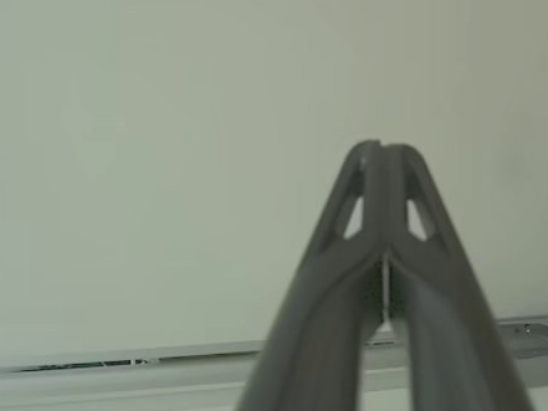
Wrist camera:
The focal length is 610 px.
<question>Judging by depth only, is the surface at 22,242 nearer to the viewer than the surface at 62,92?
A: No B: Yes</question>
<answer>A: No</answer>
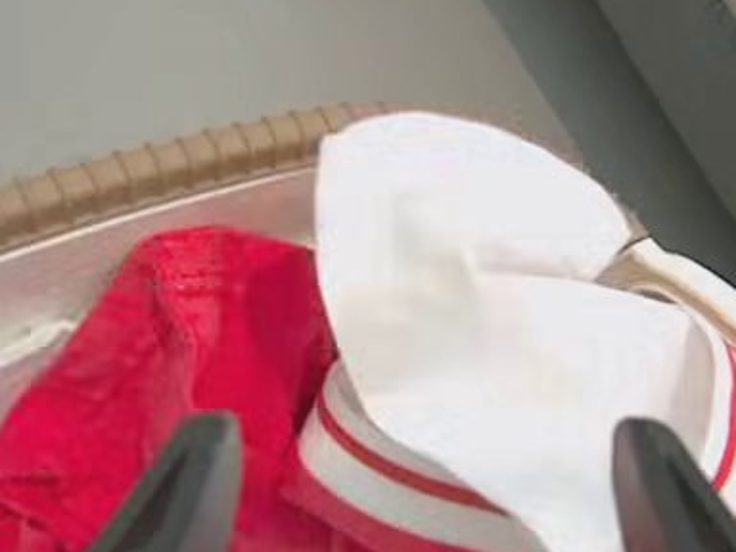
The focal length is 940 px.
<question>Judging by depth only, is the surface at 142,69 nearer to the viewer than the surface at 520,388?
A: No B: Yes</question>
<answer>A: No</answer>
